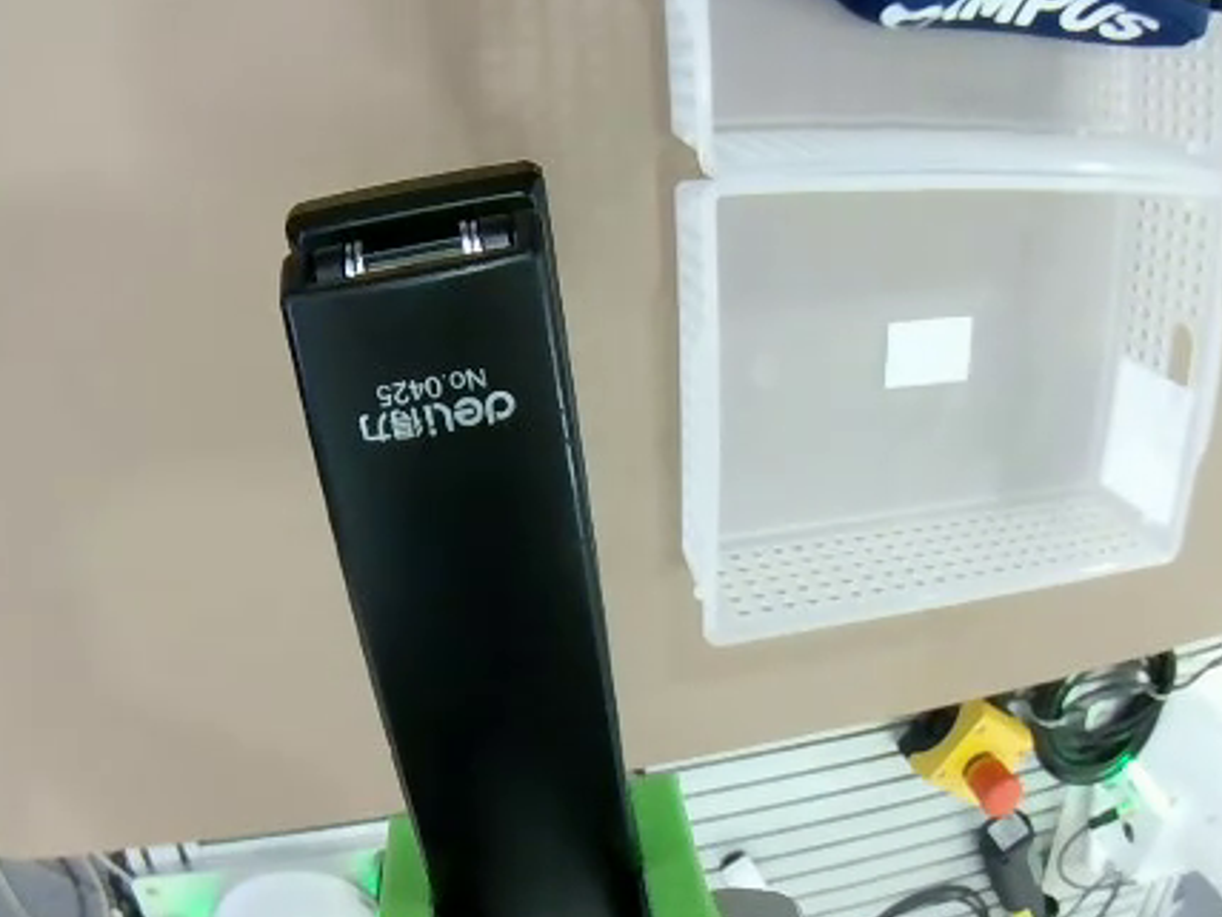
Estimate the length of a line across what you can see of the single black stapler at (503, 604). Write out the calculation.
Physical size ≈ 2.7 cm
Opposite edges: (357, 626), (600, 591)
Size in pixels = √((600 − 357)² + (626 − 591)²) = 246 px
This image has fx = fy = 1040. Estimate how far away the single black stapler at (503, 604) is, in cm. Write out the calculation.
Depth = focal length × physical size ÷ size in pixels = 1040 × 2.7 ÷ 246 = 11.4 cm
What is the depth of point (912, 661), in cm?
59.7
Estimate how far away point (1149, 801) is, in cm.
79.9
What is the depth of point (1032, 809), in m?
0.858
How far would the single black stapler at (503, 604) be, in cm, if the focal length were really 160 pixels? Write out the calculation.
Depth = focal length × physical size ÷ size in pixels = 160 × 2.7 ÷ 246 = 1.8 cm
